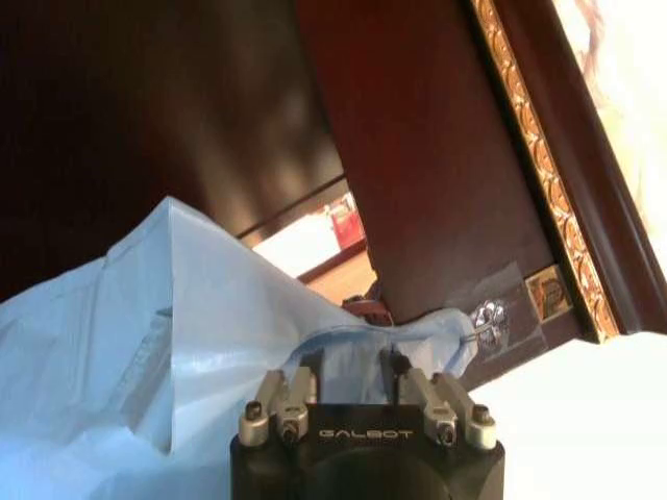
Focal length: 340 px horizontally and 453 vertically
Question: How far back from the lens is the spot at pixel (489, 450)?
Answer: 4.9 inches.

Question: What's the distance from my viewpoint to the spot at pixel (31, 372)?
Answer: Somewhere near 11.2 inches.

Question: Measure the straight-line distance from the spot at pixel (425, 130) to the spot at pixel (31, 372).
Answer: My estimate is 14.1 inches.

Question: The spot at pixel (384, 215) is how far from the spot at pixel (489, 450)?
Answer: Around 6.4 inches.

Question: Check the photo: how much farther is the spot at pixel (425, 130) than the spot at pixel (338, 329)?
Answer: It's 1.9 inches farther away.

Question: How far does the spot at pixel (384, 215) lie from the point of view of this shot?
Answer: Estimated at 10.4 inches.

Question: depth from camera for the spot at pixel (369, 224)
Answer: Around 10.4 inches.

